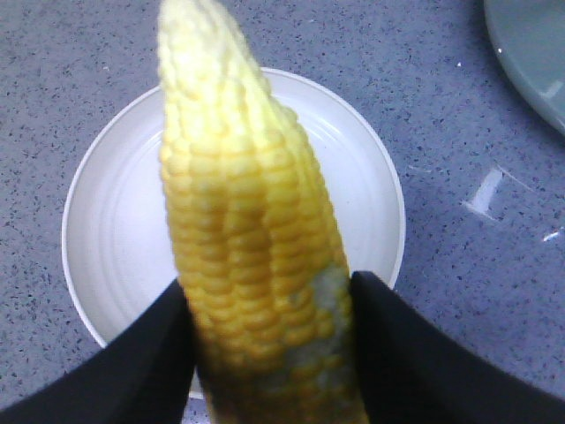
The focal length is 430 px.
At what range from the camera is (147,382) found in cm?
7.0

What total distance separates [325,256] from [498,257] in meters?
0.197

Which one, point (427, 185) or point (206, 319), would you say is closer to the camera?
point (206, 319)

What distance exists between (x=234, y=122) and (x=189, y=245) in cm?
2.9

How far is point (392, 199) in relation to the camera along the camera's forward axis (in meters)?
0.244

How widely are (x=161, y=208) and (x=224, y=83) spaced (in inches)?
7.22

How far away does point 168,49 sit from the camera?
95 millimetres

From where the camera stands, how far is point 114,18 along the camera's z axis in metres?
0.326

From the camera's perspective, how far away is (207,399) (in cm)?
10.8

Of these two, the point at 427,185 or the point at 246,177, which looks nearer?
the point at 246,177

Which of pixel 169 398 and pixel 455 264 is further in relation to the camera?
pixel 455 264

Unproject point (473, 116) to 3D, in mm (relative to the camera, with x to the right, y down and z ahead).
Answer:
(131, -50, 284)

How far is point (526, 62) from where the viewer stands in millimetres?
251

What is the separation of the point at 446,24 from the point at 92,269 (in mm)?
284

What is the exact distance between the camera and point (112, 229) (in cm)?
25.9

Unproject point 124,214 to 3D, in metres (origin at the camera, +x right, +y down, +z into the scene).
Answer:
(-0.089, 0.013, 0.263)

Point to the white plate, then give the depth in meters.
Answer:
(106, 221), 0.260 meters

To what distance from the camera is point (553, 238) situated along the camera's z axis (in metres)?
0.256
